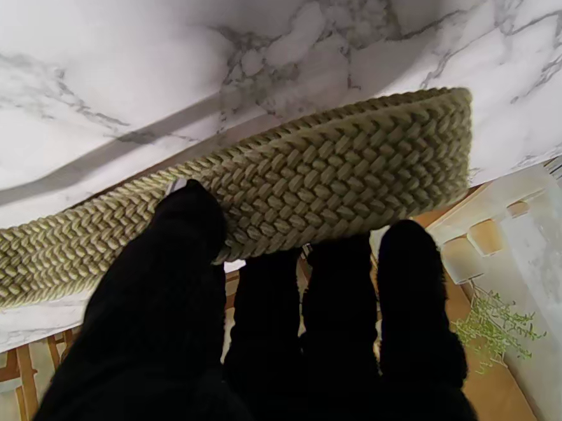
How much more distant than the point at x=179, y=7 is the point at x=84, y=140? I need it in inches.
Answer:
1.3 inches
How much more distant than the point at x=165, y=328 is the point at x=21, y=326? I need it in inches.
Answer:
9.3 inches
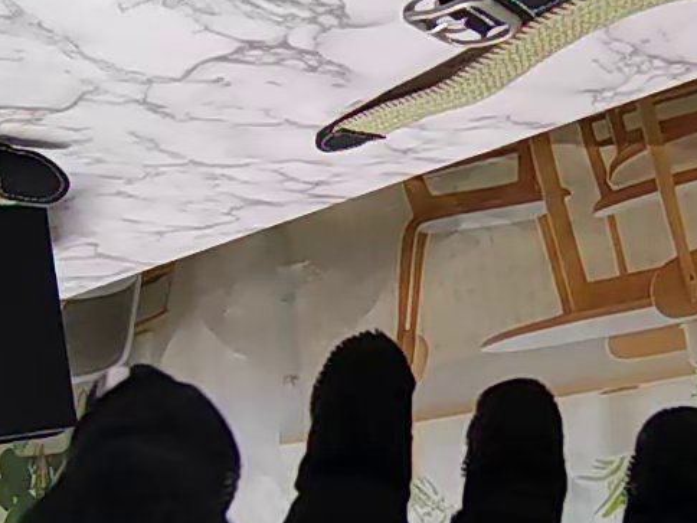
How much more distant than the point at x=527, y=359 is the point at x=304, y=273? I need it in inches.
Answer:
5.6 inches
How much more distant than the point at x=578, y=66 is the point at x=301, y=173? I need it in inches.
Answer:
5.1 inches
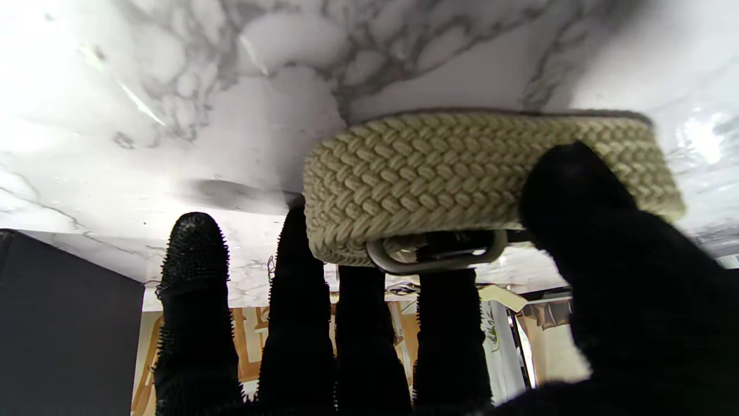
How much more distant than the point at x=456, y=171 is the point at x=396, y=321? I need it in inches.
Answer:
37.0 inches
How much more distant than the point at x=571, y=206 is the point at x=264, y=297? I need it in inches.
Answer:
13.6 inches
